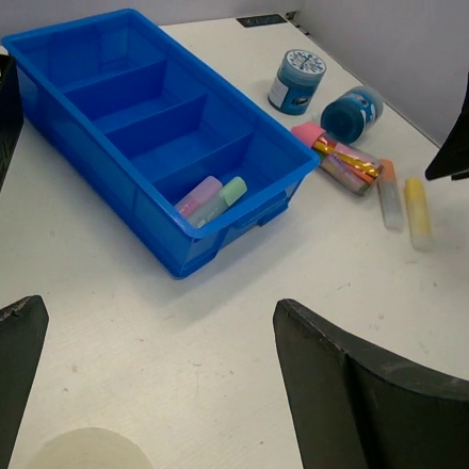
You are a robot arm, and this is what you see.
If you scanned the image starting at its right edge, which would you reach last, the white tape roll seen at 90,452 or the green highlighter seen at 235,189? Answer: the white tape roll
If the true camera distance of the white tape roll seen at 90,452 were mistakenly recorded as the distance of the green highlighter seen at 235,189, would the recorded value for the green highlighter seen at 235,189 be too high or too low? Answer: too low
To get the pink highlighter seen at 210,186 sliding away from the white tape roll seen at 90,452, which side of it do I hit, right or left, camera view? Answer: left
Judged from the camera's view, is the sentence 'the green highlighter seen at 235,189 is not on the gripper's right' false or true? Answer: false
